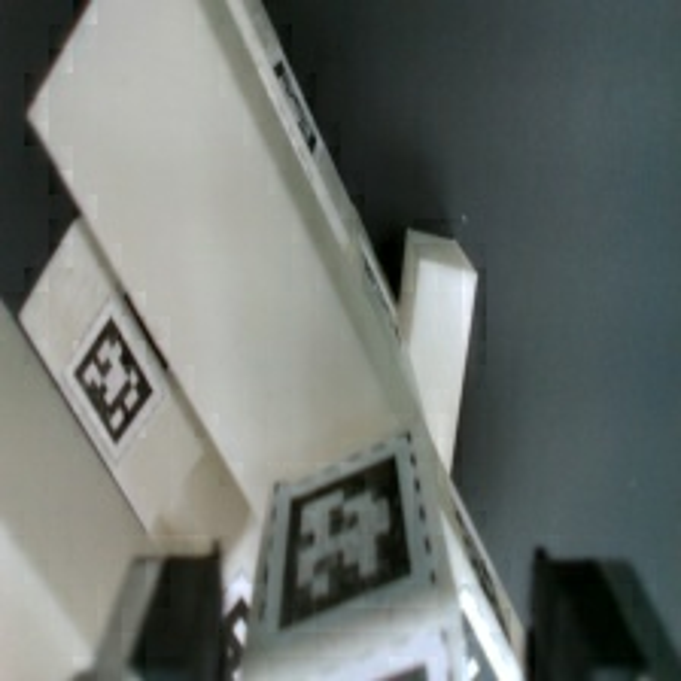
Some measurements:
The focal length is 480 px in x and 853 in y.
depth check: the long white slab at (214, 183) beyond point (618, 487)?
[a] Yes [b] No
b
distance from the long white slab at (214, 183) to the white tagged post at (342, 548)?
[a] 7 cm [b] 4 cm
b
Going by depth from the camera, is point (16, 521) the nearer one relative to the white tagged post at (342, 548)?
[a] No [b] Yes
a
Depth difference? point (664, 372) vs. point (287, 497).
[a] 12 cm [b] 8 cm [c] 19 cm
a
